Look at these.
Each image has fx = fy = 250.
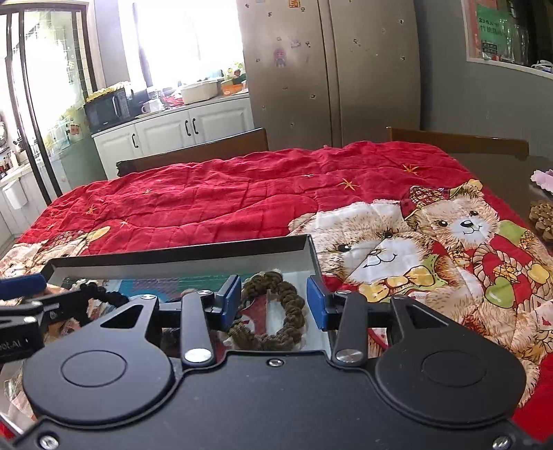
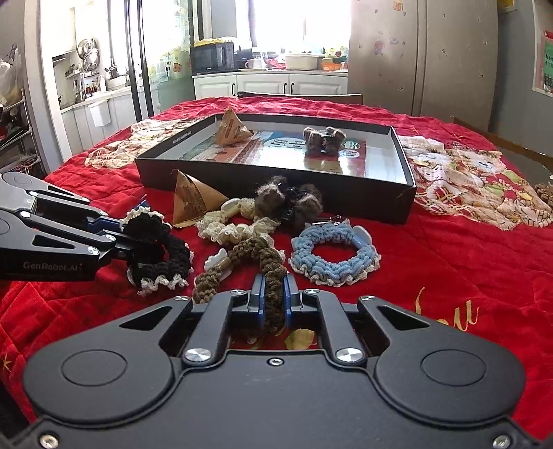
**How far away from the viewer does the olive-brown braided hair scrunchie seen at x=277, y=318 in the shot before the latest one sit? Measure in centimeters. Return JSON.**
{"result_cm": 18.8}

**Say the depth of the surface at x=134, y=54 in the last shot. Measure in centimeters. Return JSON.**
{"result_cm": 147.1}

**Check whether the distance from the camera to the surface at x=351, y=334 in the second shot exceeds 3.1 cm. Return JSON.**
{"result": true}

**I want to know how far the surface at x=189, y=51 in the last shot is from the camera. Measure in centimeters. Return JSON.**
{"result_cm": 200.0}

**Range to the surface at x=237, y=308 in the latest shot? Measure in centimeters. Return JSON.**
{"result_cm": 9.3}

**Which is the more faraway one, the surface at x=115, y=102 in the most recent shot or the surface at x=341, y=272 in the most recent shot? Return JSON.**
{"result": "surface at x=115, y=102 in the most recent shot"}

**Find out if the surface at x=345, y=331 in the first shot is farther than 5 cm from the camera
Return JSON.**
{"result": true}

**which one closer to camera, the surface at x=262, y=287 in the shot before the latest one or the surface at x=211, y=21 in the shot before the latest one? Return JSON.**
{"result": "surface at x=262, y=287 in the shot before the latest one"}

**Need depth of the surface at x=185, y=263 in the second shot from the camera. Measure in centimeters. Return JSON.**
{"result_cm": 17.9}

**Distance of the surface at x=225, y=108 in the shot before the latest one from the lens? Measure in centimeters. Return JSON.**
{"result_cm": 156.2}

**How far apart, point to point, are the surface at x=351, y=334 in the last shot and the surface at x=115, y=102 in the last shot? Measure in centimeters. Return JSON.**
{"result_cm": 309.7}

